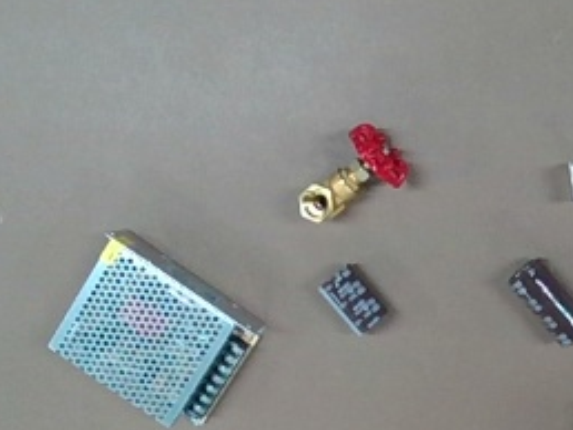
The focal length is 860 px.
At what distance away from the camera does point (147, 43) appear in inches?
26.05

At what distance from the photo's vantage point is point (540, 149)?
1.987ft

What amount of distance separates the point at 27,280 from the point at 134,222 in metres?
0.10

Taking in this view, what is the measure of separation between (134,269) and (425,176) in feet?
0.72

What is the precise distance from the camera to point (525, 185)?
2.000 feet

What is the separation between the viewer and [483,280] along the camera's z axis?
0.62 metres

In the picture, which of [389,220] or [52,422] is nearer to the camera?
[389,220]

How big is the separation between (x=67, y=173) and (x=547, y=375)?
1.288 feet

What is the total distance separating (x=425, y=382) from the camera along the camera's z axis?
2.085ft

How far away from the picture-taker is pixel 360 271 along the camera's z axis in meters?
0.64

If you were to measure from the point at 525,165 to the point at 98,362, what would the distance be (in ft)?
1.13

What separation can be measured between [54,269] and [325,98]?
0.818ft

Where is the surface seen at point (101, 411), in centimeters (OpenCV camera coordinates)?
(-14.6, 15.7, 69.3)

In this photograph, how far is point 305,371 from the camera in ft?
2.15

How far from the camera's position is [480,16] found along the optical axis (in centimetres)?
60.8

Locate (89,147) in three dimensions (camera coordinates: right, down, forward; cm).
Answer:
(-14.5, -4.9, 67.7)

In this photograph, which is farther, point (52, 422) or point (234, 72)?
point (52, 422)

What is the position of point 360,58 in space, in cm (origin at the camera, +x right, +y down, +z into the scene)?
(5.5, -11.1, 62.9)

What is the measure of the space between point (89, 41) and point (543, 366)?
0.41 m

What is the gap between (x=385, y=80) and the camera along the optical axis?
626mm
